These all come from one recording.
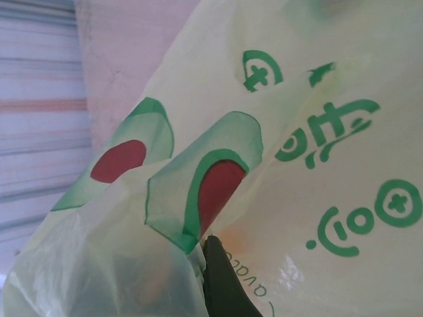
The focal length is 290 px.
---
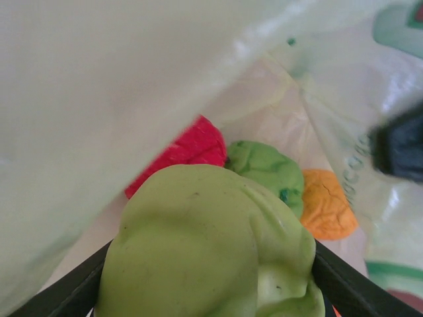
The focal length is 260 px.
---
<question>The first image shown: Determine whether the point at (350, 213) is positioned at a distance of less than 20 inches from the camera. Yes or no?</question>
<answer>yes</answer>
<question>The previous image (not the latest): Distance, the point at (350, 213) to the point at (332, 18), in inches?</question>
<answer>5 inches</answer>
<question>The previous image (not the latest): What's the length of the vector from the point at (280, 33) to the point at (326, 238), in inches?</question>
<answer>6 inches</answer>
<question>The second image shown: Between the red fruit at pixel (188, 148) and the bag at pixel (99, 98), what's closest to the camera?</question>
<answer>the red fruit</answer>
